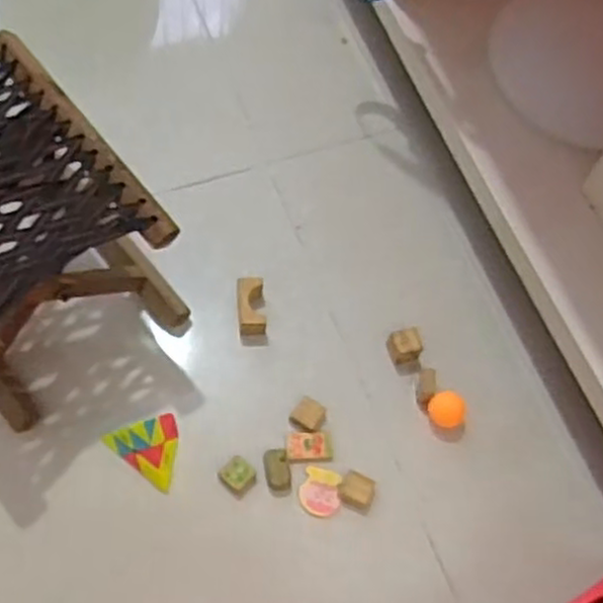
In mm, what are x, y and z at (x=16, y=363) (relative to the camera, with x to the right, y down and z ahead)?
(-325, 70, 831)

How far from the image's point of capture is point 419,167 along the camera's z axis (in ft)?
3.435

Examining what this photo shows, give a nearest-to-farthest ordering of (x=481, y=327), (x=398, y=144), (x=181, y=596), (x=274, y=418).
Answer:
(x=181, y=596) → (x=274, y=418) → (x=481, y=327) → (x=398, y=144)

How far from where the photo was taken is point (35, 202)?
72.0 centimetres

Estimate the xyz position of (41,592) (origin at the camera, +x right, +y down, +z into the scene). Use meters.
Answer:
(-0.267, 0.299, 0.726)

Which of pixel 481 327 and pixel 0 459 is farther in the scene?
pixel 481 327

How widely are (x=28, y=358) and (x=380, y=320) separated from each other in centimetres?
42.0

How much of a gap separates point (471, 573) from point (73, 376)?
48.9cm

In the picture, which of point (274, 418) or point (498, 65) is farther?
point (498, 65)

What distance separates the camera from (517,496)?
2.692ft

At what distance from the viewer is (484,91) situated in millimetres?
979

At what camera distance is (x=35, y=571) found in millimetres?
735

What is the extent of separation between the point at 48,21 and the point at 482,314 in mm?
784

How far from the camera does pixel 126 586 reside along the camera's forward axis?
0.739 m

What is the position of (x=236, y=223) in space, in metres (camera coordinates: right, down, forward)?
(-0.084, -0.098, 0.972)

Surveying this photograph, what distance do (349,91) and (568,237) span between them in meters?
0.387

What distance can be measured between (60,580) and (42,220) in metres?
0.366

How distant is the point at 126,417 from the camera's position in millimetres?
830

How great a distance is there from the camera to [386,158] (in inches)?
41.18

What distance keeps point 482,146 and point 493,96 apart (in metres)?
0.064

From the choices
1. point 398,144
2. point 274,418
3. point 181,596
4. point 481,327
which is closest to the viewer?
point 181,596

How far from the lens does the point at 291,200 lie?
1001 mm

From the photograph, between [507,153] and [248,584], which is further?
[507,153]
